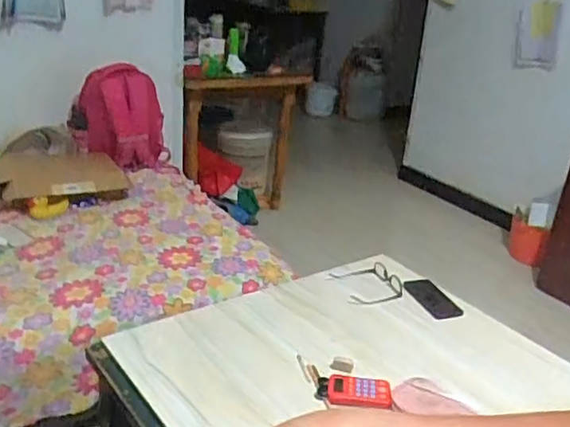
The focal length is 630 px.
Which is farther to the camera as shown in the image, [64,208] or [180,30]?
[180,30]

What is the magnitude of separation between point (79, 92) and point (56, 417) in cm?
131.4

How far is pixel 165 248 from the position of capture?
2.060 m

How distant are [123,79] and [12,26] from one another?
42.7 centimetres

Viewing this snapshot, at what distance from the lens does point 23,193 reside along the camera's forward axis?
87.82 inches

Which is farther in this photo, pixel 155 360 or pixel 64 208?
pixel 64 208

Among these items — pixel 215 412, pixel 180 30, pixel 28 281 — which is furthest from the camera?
pixel 180 30

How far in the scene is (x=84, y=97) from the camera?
98.70 inches

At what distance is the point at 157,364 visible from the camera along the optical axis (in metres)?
1.222

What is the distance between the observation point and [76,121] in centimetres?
255.3

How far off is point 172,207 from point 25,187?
51.1cm

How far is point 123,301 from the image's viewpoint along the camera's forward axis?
5.675 ft

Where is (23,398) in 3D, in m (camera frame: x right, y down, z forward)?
(-0.655, 0.465, 1.594)

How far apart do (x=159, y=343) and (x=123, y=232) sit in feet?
3.081

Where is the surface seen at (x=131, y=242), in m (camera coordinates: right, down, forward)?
(-0.501, 0.095, 2.070)

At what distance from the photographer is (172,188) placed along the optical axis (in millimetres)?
2562

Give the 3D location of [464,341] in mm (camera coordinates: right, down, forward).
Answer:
(405, 289, 1396)

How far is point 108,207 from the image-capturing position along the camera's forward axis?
227.5cm

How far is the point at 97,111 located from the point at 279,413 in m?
1.728

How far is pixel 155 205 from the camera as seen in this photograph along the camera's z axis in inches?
93.60

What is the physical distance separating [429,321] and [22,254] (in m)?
1.245

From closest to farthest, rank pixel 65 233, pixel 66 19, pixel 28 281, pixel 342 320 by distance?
1. pixel 342 320
2. pixel 28 281
3. pixel 65 233
4. pixel 66 19
